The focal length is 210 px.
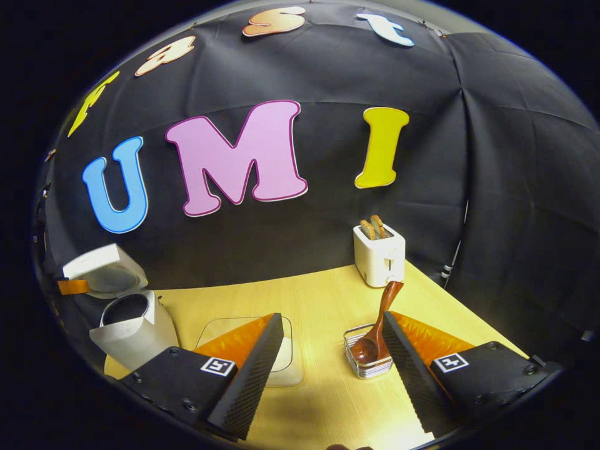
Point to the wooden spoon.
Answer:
[377, 331]

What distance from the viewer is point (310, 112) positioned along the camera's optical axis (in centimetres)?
45.5

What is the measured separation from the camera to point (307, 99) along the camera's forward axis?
0.435m

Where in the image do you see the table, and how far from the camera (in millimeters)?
(324, 300), 560 millimeters

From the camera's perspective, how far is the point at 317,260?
0.703m

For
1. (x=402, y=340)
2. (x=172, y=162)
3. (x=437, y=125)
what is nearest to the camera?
(x=402, y=340)

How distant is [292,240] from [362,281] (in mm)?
278

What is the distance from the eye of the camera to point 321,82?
41.7 cm

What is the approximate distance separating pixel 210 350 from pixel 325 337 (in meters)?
0.409

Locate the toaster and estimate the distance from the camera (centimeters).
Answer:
(380,259), 52.3 centimeters

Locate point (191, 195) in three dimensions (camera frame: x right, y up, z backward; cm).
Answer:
(-29.8, 9.2, -49.1)

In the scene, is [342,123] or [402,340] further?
[342,123]

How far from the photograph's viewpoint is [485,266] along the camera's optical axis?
1.515 ft

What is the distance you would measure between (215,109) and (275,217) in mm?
390

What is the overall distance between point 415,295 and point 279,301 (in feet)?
1.360

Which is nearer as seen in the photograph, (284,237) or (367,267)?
(367,267)

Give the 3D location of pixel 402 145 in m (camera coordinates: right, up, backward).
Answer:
(0.323, 0.299, -0.546)

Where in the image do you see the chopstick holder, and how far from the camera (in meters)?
(366, 362), 0.241 meters

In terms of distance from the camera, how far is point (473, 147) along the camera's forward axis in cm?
46.4

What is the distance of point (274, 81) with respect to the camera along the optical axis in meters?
0.395

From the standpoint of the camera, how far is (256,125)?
17.29 inches
